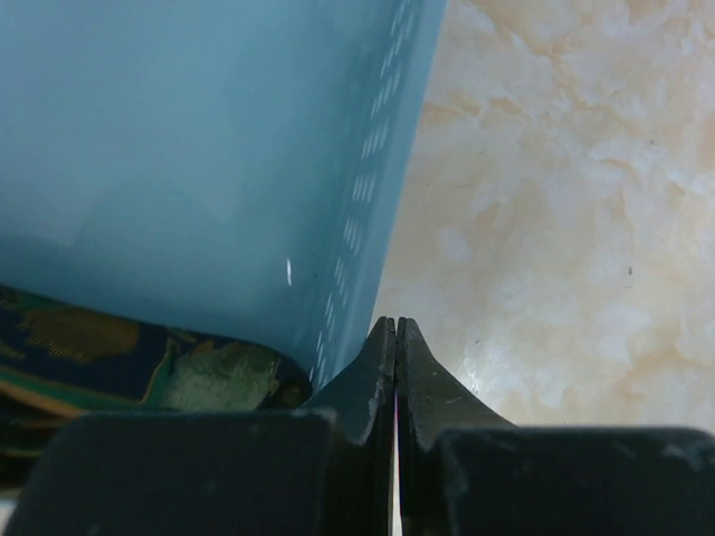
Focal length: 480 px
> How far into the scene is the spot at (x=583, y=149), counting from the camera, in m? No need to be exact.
0.20 m.
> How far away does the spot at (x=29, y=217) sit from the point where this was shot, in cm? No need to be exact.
20 cm.
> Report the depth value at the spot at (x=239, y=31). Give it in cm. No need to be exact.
19 cm.
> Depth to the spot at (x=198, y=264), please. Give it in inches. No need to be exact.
8 in.
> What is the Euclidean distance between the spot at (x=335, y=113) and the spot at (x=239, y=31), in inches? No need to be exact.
2 in.
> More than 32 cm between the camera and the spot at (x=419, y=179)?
No.
